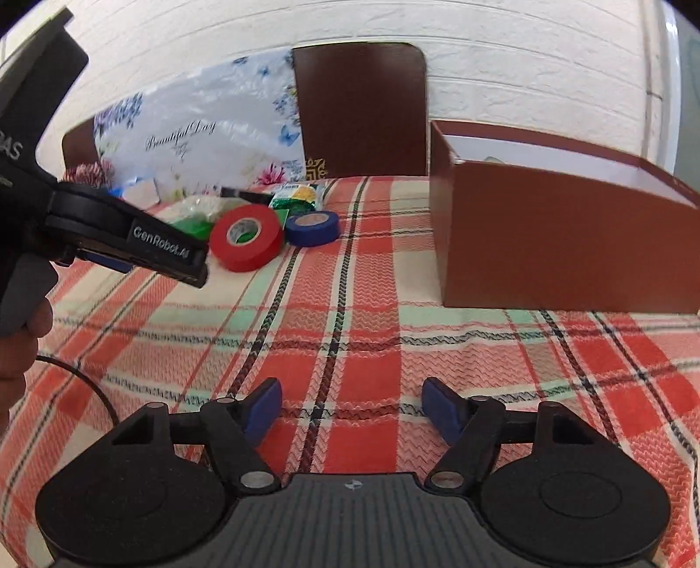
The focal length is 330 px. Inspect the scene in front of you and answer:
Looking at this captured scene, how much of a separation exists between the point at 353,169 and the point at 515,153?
28.0cm

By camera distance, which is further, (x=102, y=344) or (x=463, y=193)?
(x=102, y=344)

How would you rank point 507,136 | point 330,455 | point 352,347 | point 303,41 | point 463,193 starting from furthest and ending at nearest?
point 303,41 > point 507,136 > point 352,347 > point 463,193 > point 330,455

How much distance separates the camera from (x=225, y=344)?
20.0 centimetres

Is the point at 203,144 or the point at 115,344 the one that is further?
the point at 203,144

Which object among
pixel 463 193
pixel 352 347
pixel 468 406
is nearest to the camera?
pixel 468 406

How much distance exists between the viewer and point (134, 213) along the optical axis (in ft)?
0.330

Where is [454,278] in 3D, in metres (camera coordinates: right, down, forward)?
(0.065, -0.018, 0.207)

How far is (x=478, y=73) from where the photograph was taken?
404 mm

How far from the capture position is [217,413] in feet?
0.267

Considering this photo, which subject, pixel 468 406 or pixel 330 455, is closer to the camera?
pixel 468 406

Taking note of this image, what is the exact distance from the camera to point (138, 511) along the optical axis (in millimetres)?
39

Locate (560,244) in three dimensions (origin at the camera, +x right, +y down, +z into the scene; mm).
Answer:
(136, -41, 182)

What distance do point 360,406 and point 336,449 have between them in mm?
27

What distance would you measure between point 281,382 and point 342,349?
0.041m

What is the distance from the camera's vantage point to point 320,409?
6.16 inches

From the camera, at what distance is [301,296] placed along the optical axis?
239 mm

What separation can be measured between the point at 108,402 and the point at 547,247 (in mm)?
304

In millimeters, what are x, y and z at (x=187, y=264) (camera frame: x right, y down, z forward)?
(-76, -19, 130)

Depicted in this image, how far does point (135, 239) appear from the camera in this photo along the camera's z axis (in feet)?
0.345

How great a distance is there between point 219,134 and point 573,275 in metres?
0.560

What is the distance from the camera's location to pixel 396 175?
50.3 centimetres

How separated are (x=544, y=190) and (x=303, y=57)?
1.474ft
